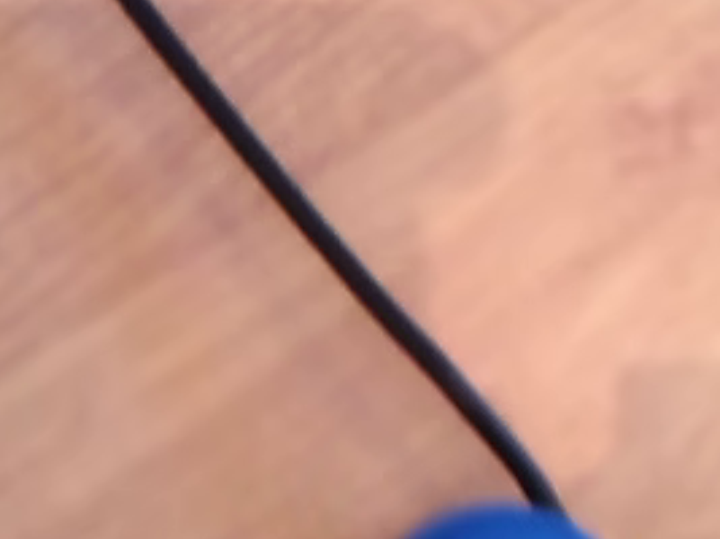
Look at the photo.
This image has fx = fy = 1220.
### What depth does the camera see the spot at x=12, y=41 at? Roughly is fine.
Roughly 21 cm.

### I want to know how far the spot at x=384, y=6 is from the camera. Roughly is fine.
Roughly 22 cm.

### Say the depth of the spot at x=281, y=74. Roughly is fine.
Roughly 21 cm.

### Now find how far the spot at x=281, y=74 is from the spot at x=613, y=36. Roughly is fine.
Roughly 6 cm.

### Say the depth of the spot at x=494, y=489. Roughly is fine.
Roughly 20 cm.

